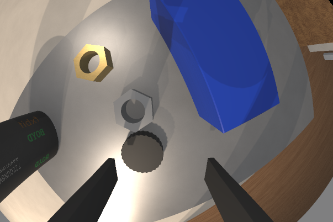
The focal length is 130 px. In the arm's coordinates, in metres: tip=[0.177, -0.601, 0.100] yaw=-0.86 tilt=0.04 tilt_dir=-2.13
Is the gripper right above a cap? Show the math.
Cap: at (142, 151)
Where the gripper would land: (161, 153)
Gap right in the image ~ -0.017 m
Gap up in the image ~ 0.002 m
Image right, in the arm's axes = (cos(yaw), sin(yaw)) = (cos(-0.86), sin(-0.86)) = (0.652, -0.758)
Image up, in the arm's axes = (-sin(yaw), cos(yaw)) = (0.758, 0.652)
Move = gap right * image right + gap up * image up = -0.017 * (0.652, -0.758) + 0.002 * (0.758, 0.652) = (-0.010, 0.014) m
Goal = tip + move = (0.177, -0.601) + (-0.010, 0.014) = (0.167, -0.587) m
Distance to move = sqrt((-0.010)**2 + 0.014**2) = 0.017 m
Lined up (within 0.02 m)? 0.017 < 0.02, so yes
